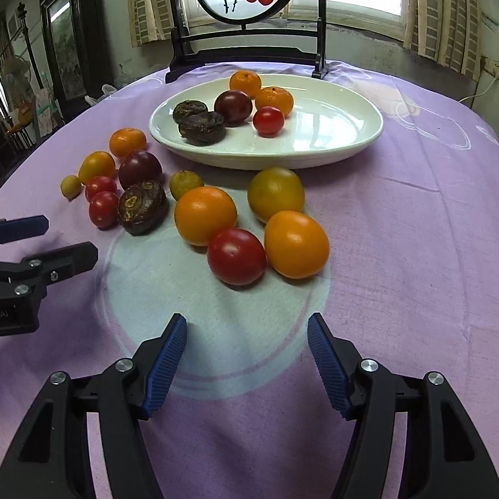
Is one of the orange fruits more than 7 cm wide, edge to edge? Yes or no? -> No.
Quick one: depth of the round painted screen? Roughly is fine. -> Approximately 39 cm.
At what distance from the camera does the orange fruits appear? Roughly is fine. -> That's 12 cm.
